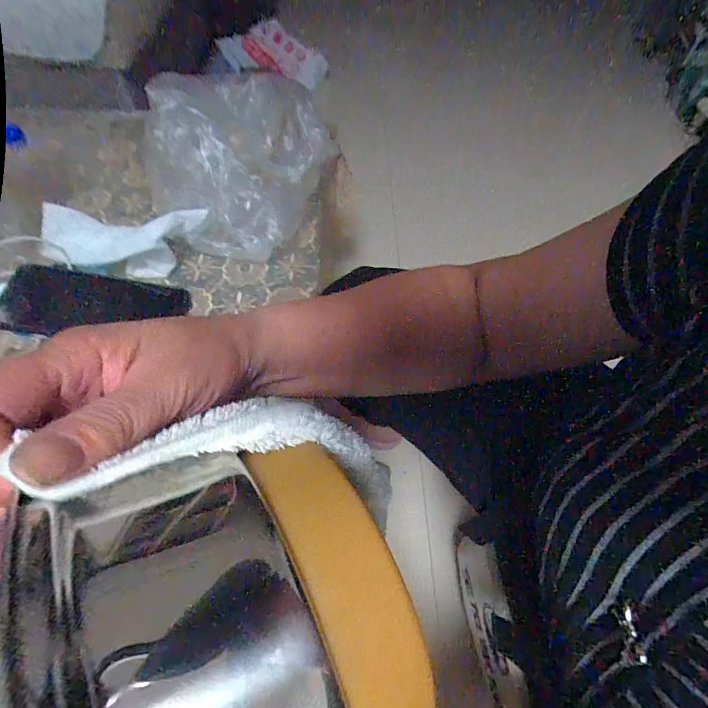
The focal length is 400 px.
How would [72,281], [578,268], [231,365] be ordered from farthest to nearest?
[72,281], [578,268], [231,365]

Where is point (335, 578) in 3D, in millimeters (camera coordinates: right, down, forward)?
(-5, 64, 115)

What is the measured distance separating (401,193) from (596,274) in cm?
50.5

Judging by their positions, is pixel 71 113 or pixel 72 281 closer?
pixel 72 281

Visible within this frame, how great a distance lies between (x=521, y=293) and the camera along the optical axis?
11.55 inches

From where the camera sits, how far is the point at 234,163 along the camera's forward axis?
1.456 ft

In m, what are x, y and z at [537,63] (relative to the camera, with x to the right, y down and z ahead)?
(0.140, -0.222, 0.304)

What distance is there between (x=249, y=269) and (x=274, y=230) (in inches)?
2.23

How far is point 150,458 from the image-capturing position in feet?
0.406

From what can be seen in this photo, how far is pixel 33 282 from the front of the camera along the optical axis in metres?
0.396

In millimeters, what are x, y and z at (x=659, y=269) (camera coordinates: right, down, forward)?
(161, -45, 210)

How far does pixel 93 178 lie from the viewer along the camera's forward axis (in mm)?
558

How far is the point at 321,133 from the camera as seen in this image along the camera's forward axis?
485mm

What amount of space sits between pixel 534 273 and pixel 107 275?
411mm

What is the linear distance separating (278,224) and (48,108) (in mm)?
474

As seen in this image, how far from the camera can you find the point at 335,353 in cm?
24.6

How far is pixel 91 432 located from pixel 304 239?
0.400 metres

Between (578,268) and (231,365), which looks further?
(578,268)

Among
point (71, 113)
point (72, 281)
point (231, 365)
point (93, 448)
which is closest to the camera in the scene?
point (93, 448)

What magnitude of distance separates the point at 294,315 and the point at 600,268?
193 mm

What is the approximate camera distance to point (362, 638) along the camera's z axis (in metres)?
0.107

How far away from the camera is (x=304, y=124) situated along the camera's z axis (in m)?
0.482

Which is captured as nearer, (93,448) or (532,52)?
(93,448)
